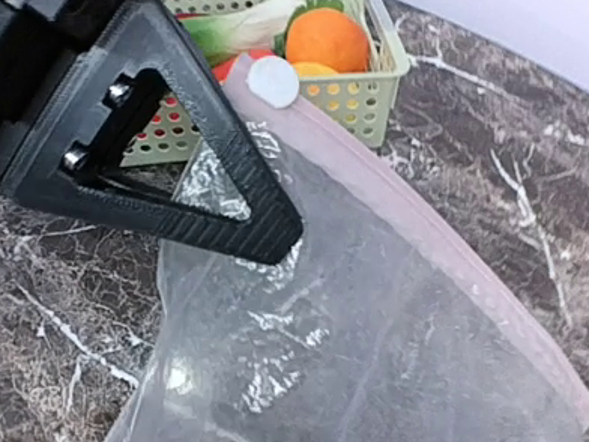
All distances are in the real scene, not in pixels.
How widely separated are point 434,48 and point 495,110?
107mm

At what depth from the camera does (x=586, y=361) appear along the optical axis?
30.7cm

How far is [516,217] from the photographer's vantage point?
38.3 cm

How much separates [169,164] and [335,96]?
0.150 meters

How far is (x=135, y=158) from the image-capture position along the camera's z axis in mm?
406

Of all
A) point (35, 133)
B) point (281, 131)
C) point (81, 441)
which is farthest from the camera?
point (81, 441)

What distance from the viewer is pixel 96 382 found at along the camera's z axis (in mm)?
301

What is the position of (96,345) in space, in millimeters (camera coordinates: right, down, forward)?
(-130, 82, 317)

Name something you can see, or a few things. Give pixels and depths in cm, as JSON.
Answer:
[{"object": "basket", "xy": [364, 92], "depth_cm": 36.8}, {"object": "food", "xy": [325, 39], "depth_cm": 41.3}]

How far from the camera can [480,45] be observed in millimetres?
527

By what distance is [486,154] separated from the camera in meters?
0.424

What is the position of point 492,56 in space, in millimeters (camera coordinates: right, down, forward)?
(217, -178, 516)

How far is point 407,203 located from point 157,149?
0.917 feet

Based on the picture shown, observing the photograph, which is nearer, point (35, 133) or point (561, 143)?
point (35, 133)

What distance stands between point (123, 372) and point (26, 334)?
82 millimetres

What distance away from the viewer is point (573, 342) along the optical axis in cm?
31.7

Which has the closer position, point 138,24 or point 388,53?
point 138,24

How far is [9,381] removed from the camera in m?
0.299
